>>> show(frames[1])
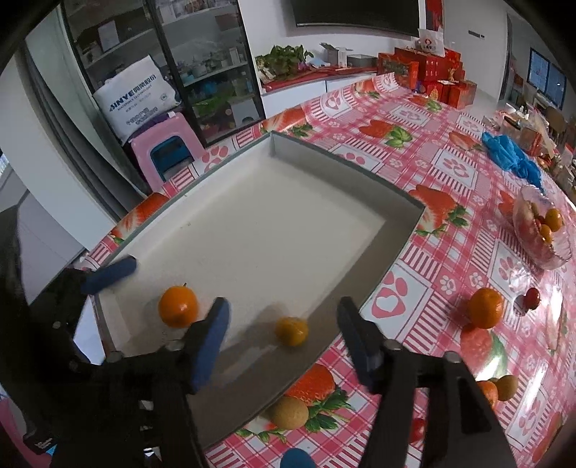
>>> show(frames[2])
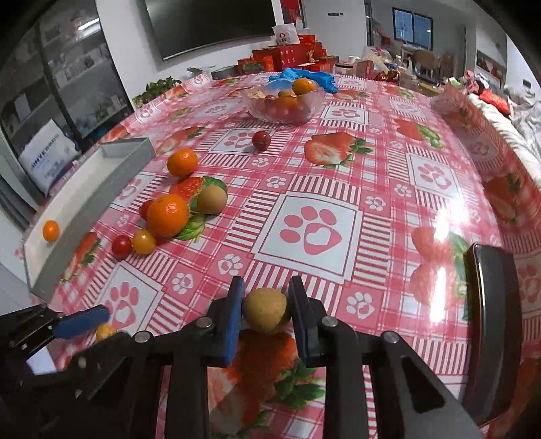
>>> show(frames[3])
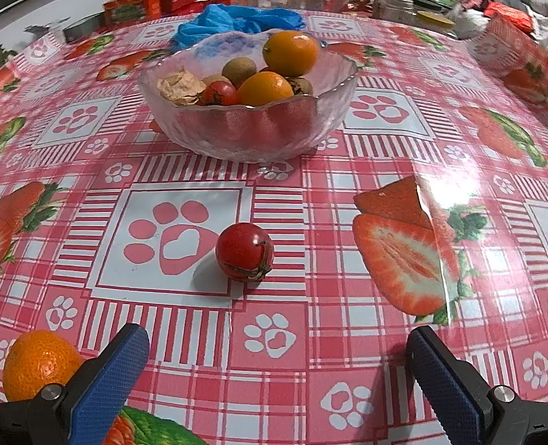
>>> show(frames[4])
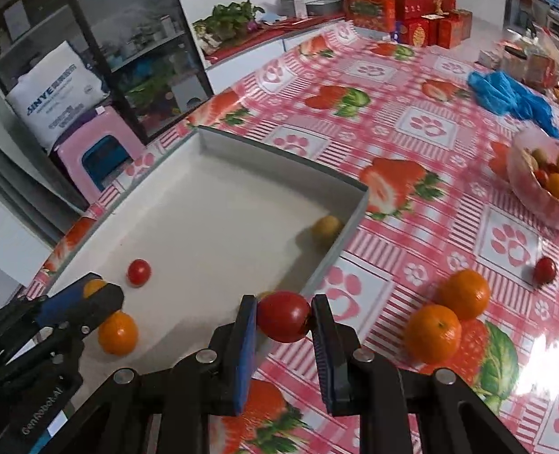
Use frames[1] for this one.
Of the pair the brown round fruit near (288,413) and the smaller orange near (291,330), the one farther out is the smaller orange.
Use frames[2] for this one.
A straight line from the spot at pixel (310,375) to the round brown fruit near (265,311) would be 5.2 centimetres long.
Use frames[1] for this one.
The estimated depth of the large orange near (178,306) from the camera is 15.4 centimetres.
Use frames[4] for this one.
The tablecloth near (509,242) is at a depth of 18.7 centimetres.
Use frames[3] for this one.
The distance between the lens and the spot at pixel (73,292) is 12.3 centimetres.
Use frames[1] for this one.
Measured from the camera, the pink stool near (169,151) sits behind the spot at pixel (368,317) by 72.4 centimetres.
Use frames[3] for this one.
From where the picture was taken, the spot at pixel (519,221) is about 15.0 centimetres away.
